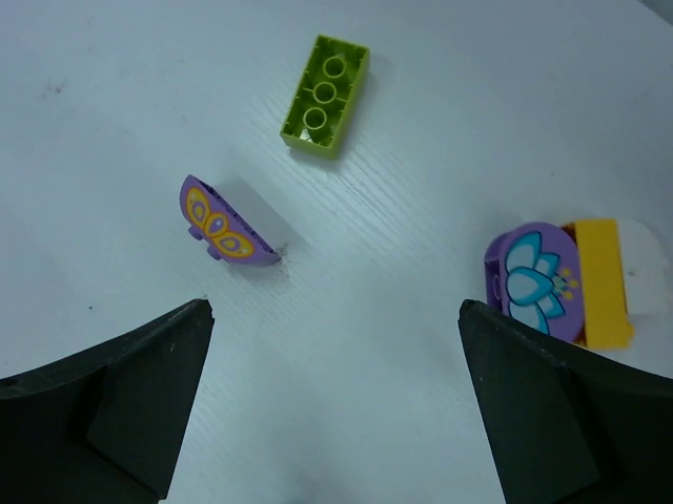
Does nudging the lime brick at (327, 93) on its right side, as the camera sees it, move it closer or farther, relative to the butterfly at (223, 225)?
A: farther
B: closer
B
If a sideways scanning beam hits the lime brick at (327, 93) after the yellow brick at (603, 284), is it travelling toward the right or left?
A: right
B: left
B
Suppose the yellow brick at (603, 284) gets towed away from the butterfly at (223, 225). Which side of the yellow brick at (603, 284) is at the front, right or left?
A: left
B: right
B
